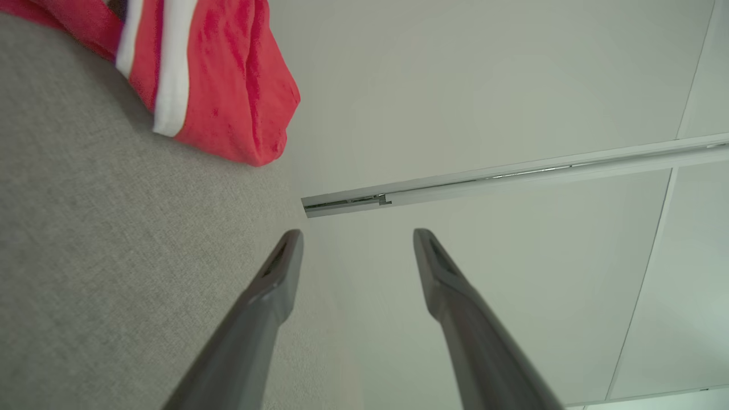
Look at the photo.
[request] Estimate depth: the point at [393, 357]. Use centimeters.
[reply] Roughly 108.1cm.
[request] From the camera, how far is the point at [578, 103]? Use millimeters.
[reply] Roughly 642mm.
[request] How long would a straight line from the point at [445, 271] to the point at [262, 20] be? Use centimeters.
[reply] Roughly 24.3cm.
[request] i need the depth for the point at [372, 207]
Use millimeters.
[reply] Roughly 785mm.
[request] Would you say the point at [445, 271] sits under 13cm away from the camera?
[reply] Yes.
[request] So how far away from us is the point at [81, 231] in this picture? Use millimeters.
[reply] Roughly 121mm.
